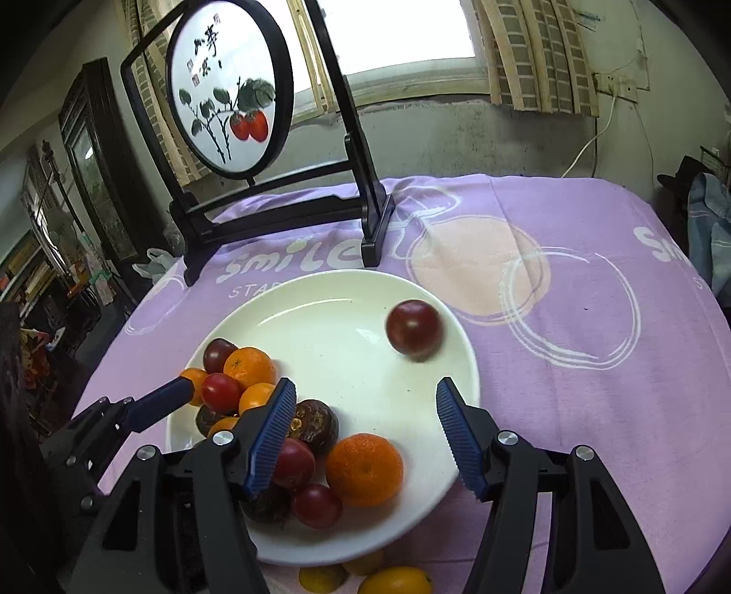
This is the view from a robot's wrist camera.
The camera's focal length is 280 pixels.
### Which of the spot at (399, 168) or the dark red fruit near (413, 330) is the shorter distance from the camera?
the dark red fruit near (413, 330)

### Say the depth of the plate near (319, 301). In centimeters, please.
about 27.3 cm

### Are the camera and the cloth near (571, 388) more than 10 cm apart? Return a boolean.
true

### Estimate the distance between the camera and the spot at (203, 218). In centimeters, please.
about 45.0 cm

